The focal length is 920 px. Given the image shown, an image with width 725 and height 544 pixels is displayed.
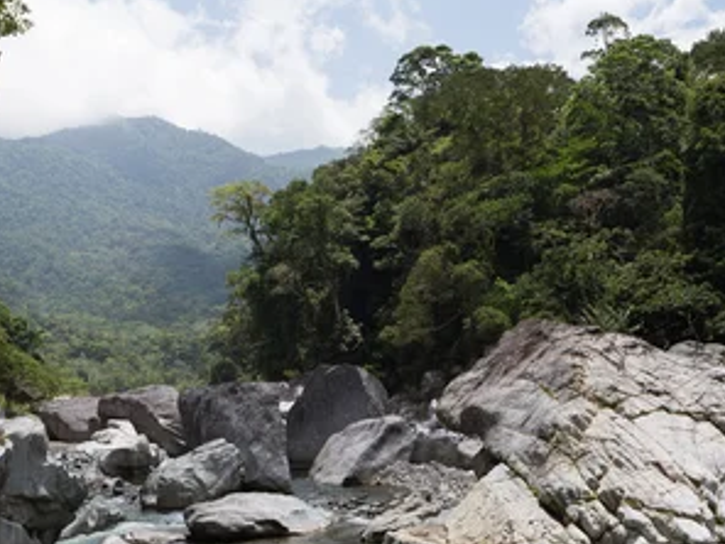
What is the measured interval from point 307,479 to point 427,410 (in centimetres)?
1536

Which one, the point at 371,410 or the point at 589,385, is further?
the point at 371,410

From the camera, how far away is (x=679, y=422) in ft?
44.0

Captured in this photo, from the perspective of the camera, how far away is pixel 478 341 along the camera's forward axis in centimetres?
4606

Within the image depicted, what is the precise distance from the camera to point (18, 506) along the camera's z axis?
1642 centimetres

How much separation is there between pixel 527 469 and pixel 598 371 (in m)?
2.32

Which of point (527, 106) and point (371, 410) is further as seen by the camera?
point (527, 106)

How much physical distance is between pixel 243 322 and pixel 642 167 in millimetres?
27426

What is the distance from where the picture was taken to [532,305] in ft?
137

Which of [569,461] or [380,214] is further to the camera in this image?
[380,214]

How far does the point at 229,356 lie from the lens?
6825 cm

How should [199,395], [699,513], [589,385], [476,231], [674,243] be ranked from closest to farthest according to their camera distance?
[699,513] → [589,385] → [199,395] → [674,243] → [476,231]

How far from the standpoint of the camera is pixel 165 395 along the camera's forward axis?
37.7 meters

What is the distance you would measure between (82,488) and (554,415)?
33.9 ft

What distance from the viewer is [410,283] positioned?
4855 cm

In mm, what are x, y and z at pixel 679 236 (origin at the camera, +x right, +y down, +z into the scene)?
(13689, -1479, 41205)

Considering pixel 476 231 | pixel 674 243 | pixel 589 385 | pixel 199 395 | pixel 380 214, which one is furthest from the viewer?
pixel 380 214

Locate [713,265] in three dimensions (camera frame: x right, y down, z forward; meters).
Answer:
(14.12, -0.19, 38.37)

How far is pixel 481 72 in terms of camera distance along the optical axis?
55.9 m

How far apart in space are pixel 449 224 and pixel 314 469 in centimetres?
2209

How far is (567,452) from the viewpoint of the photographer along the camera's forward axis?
12910 millimetres

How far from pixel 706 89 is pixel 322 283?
2498 cm

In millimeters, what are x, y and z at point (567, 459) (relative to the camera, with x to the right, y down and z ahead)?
(2801, 2592, 12778)
